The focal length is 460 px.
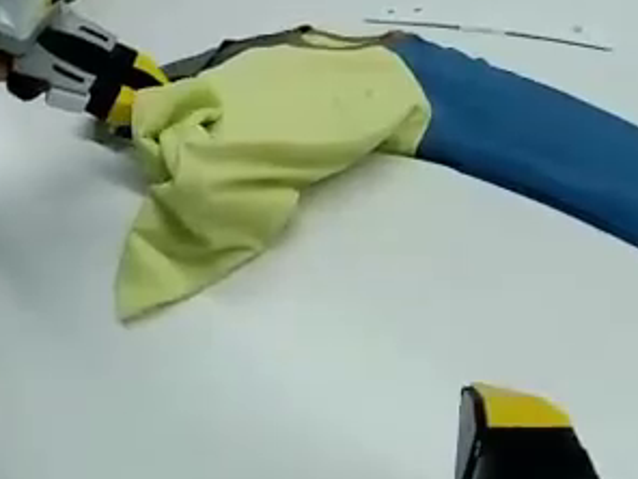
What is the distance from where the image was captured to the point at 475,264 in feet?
0.706

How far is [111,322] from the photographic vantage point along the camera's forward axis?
0.731 ft

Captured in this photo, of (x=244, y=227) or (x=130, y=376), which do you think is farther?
(x=244, y=227)

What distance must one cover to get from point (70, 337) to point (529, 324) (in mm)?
228

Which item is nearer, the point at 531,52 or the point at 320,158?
the point at 320,158

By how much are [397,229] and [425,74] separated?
0.171m

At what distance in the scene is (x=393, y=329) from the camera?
198 mm

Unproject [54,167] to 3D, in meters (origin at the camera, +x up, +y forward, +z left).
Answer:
(0.063, 0.367, 0.243)

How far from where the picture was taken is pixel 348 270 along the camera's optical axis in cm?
22.7

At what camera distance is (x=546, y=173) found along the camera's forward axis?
0.244 metres

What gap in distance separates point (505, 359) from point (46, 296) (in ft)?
0.828

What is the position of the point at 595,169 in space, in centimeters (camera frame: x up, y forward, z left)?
(3.4, 23.7, -17.0)

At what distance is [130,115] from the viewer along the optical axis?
32.2 cm

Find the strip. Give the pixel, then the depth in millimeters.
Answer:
[492, 31], 417 millimeters

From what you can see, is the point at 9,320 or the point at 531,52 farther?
the point at 531,52

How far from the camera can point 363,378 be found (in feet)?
0.599

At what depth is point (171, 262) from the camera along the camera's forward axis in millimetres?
238

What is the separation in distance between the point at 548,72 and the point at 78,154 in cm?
43.3
